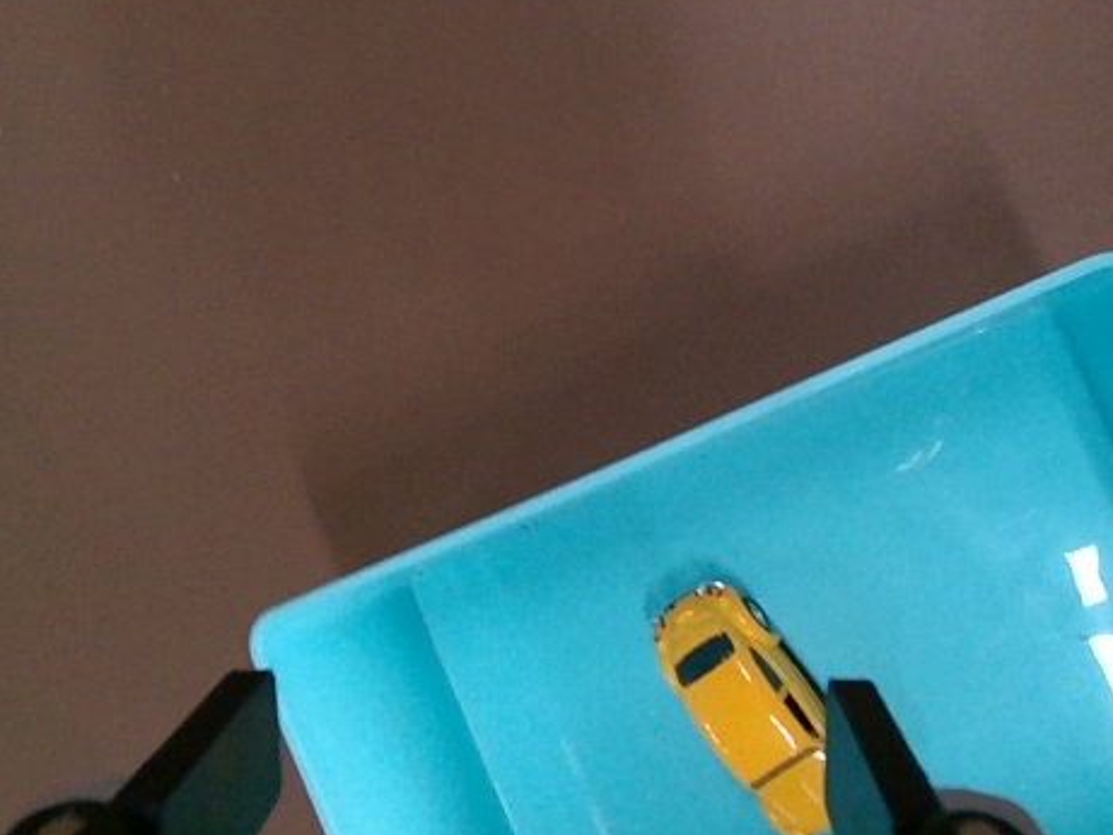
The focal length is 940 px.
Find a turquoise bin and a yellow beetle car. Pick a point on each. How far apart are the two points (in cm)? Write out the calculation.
Turquoise bin: at (1010, 517), depth ≈ 35.9 cm
Yellow beetle car: at (730, 669), depth ≈ 35.4 cm
Gap in the image plane ≈ 12.3 cm
Depth gap = 35.9 - 35.4 = 0.5 cm
Total distance = sqrt(gap in the image plane^2 + depth gap^2) = sqrt(12.3^2 + 0.5^2) = 12.3 cm
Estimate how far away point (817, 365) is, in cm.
37.6
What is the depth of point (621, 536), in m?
0.40
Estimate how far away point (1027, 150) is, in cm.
35.3
